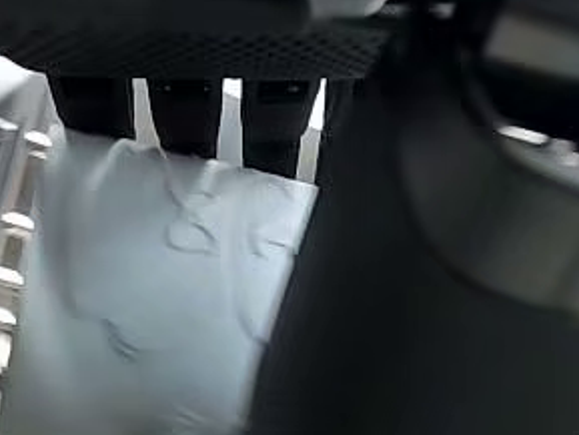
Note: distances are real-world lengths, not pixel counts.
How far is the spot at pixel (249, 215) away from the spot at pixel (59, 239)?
about 3.8 cm
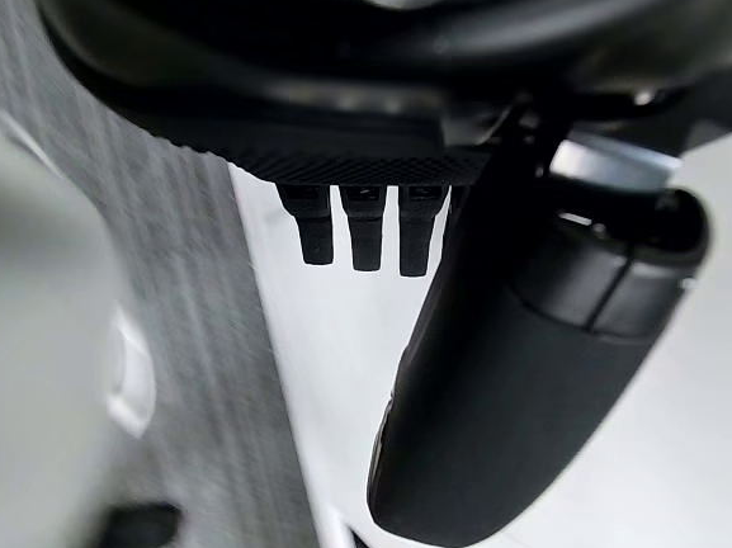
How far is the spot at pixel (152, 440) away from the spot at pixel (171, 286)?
about 22.5 cm
